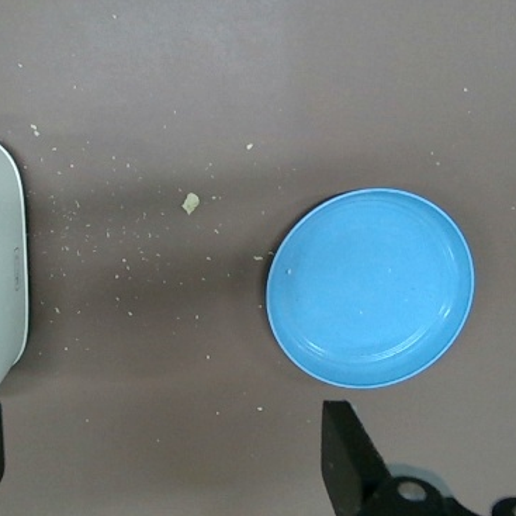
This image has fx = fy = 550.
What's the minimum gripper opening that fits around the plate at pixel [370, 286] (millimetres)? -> 197 mm
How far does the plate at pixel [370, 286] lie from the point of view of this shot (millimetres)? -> 527 mm
